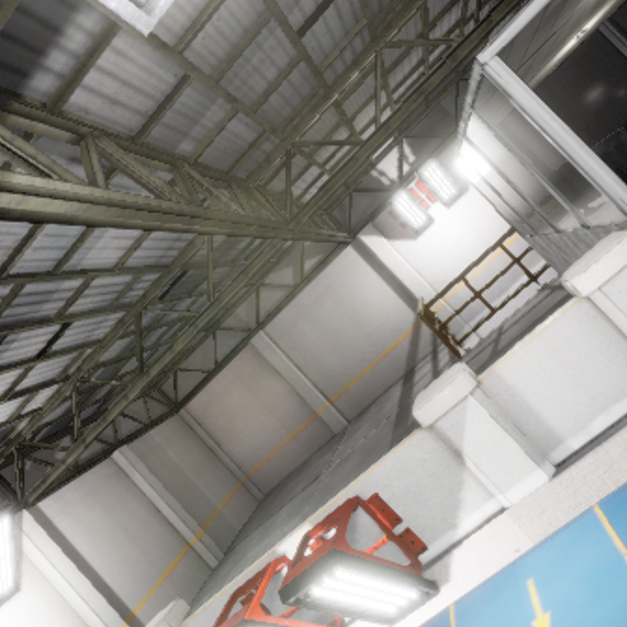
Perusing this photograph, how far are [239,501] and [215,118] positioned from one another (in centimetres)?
1308

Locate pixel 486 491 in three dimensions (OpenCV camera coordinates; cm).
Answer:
(152, 161, 535)

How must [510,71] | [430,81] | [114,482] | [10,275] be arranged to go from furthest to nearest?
[114,482]
[430,81]
[10,275]
[510,71]

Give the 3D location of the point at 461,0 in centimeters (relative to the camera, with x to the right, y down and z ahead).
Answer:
(258, -549, 1122)

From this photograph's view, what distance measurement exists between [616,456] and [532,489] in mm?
722

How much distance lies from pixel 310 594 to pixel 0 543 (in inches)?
280

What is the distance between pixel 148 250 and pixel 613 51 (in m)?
13.0

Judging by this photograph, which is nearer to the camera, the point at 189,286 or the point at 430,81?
the point at 430,81

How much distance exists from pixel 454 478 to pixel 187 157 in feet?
15.9

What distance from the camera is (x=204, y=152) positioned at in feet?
25.1

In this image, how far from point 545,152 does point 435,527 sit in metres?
13.1

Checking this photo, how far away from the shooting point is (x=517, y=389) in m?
5.27

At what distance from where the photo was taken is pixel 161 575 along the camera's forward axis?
501 inches

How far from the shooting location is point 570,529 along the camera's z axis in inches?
502

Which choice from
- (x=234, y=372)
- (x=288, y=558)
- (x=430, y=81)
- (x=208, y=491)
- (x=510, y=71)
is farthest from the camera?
(x=234, y=372)

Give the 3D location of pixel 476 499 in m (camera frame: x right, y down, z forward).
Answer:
(1.45, 1.69, 5.37)

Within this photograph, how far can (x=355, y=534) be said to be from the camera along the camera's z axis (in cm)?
561

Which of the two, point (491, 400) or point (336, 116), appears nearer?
point (491, 400)

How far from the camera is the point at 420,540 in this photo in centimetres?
550

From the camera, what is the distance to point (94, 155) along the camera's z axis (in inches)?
185

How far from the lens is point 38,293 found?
7.08 meters

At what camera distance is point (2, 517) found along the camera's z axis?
9382 millimetres

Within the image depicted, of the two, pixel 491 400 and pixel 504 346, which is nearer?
pixel 491 400
